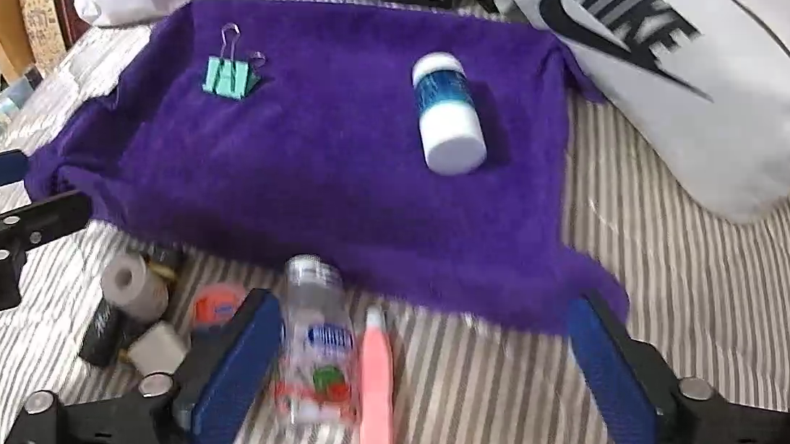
### Which way, leftward or rightward in the camera's view, must the white roll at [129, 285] be slid to knock into the cylindrical balm jar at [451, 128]?
rightward

### For an arm entering from the right edge of the camera's view, which of the cylindrical balm jar or the white roll is first in line?
the cylindrical balm jar

